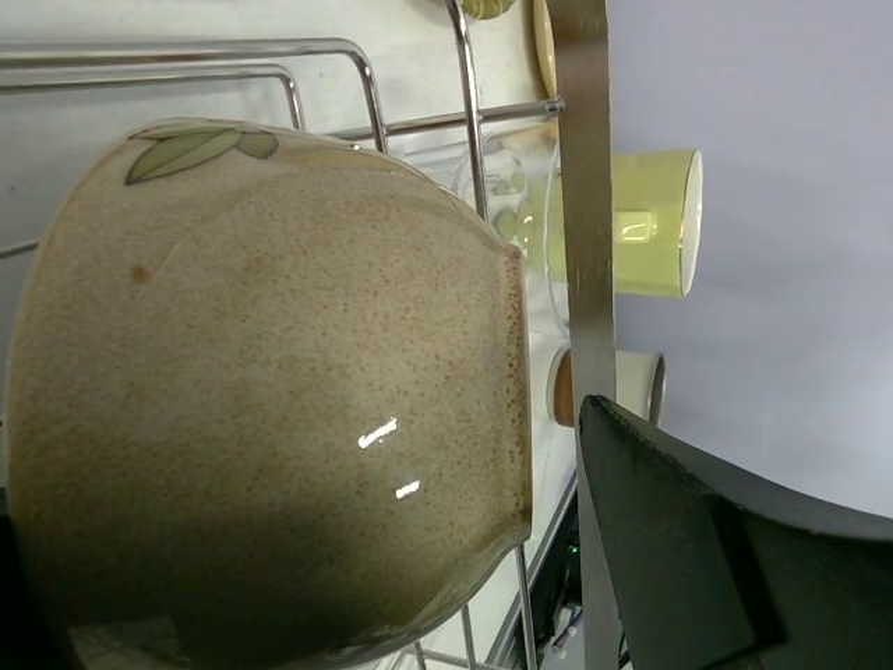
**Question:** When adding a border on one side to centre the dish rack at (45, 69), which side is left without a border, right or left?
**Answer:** Right.

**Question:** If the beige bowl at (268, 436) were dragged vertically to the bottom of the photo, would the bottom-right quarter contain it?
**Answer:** No.

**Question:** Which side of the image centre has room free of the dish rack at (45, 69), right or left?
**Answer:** Right.

